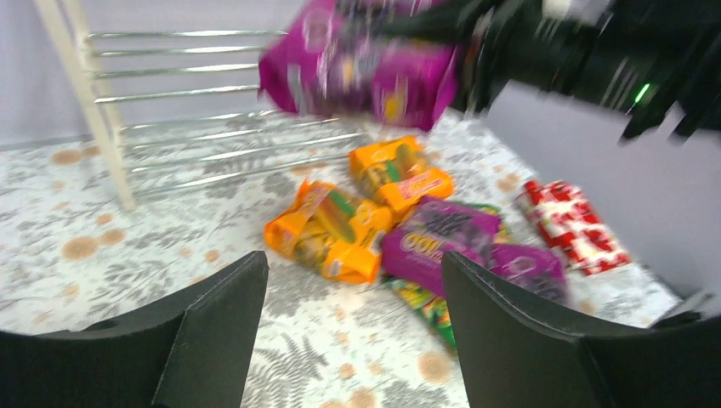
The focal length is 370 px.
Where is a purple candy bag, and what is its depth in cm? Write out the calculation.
Position in the image: (444, 227)
Edges: (389, 232), (487, 262)
Span in pixels = √((487 - 389)² + (262 - 232)²) = 102 px
Physical span ≈ 13.9 cm
Depth = focal length · physical span / span in pixels = 370 · 13.9 / 102 = 50.4 cm
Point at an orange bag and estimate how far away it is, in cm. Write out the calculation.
Position in the image: (326, 234)
Edges: (284, 211), (379, 252)
Span in pixels = √((379 - 284)² + (252 - 211)²) = 103 px
Physical span ≈ 15.1 cm
Depth = focal length · physical span / span in pixels = 370 · 15.1 / 103 = 54.2 cm
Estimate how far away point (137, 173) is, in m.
0.61
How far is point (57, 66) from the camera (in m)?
0.57
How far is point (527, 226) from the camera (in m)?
0.70
